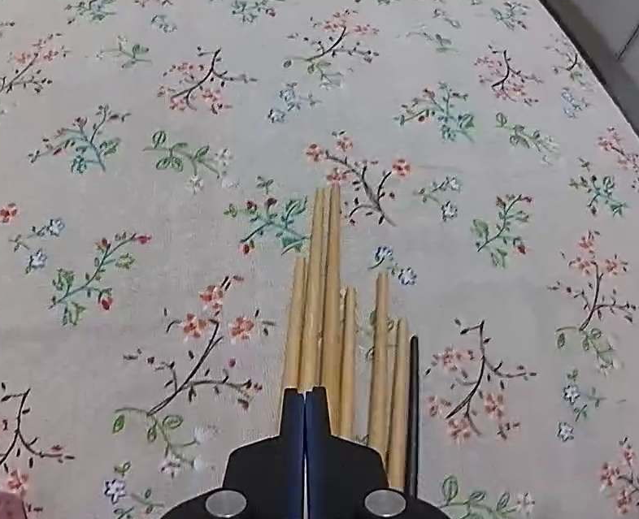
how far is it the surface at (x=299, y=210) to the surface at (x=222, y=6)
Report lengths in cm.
17 cm.
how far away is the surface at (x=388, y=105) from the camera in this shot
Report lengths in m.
0.27 m.
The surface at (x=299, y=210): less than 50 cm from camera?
Yes.
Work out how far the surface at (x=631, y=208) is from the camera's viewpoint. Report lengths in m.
0.27 m.
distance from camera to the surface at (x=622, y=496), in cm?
18 cm.
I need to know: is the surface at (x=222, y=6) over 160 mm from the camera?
Yes.
